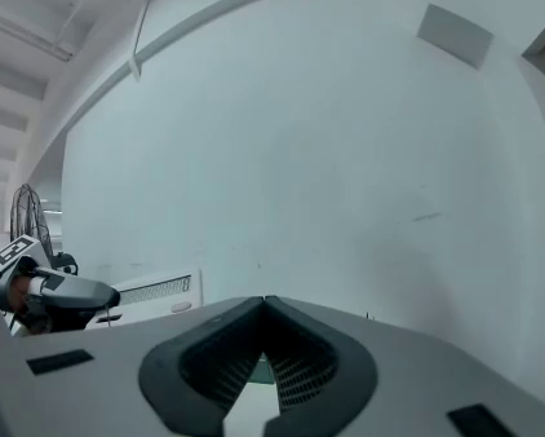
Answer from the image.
how much further back is point (x=101, y=219) compared to point (x=309, y=172)
(1) 32.2 cm
(2) 58.6 cm
1
distance from camera to point (x=115, y=221)?
(1) 81.8 cm
(2) 40.6 cm
1
what is distance of point (x=184, y=260) to the camera
(1) 98.4 cm
(2) 67.3 cm
2
Please report the distance between the lens and point (x=293, y=225).
(1) 55.5 cm
(2) 37.1 cm
1
Out of point (x=389, y=204) and point (x=105, y=191), which one is the farther away?
(1) point (x=389, y=204)
(2) point (x=105, y=191)
2
In the actual world, point (x=293, y=225) is how far from point (x=184, y=260)?
(1) 42.3 cm
(2) 90.1 cm
1
